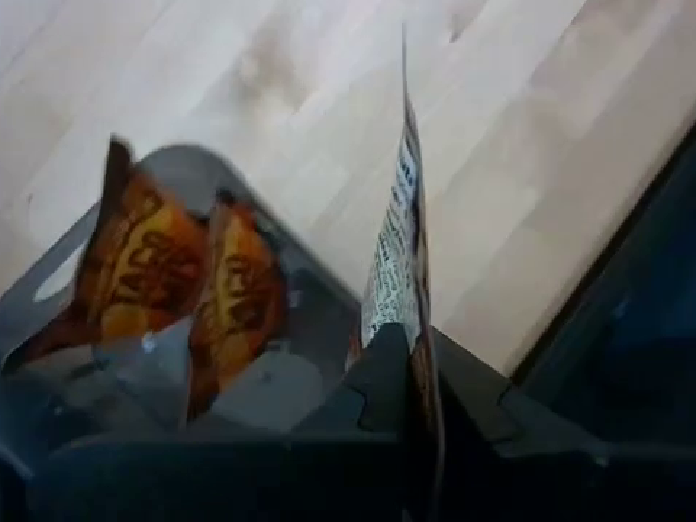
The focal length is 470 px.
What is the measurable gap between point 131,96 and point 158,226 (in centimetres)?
12.9

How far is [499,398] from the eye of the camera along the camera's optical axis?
6.9 cm

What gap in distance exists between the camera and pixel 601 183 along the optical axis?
0.282 meters

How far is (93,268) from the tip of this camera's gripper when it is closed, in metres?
0.107

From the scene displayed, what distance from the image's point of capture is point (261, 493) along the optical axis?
35 millimetres

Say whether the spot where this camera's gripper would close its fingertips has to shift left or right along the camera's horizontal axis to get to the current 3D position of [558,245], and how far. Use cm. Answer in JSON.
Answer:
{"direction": "right", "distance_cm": 11.6}

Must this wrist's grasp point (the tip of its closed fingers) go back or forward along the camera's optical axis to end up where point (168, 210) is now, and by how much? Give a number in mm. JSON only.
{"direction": "forward", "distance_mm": 70}

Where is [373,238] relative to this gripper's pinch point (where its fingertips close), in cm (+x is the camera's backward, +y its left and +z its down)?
(-16.4, -0.3, -3.3)

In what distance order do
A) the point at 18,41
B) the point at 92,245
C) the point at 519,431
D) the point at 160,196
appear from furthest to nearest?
the point at 18,41
the point at 160,196
the point at 92,245
the point at 519,431

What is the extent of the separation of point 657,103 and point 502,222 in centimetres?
12.3

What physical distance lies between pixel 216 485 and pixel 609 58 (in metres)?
0.331

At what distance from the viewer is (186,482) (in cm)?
3.5

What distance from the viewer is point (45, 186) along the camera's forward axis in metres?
0.262

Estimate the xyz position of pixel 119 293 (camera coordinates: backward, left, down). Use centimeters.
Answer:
(-17.8, 8.6, 1.2)

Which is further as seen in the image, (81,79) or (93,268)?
(81,79)

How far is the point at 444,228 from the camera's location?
0.905ft

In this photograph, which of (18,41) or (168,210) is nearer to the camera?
(168,210)

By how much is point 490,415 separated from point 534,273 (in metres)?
0.235

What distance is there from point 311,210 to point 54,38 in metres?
0.172

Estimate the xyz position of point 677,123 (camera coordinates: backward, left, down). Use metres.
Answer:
(-0.285, -0.204, -0.085)

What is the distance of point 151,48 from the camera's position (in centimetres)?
26.6

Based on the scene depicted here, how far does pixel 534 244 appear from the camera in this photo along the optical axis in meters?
0.280

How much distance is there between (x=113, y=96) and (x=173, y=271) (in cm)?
12.9

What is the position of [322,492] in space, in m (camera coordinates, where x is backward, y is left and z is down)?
(-0.035, 0.002, 0.018)

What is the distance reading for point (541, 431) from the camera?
5.9cm

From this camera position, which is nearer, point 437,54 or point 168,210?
point 168,210

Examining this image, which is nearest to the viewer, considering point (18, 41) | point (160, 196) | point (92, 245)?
point (92, 245)
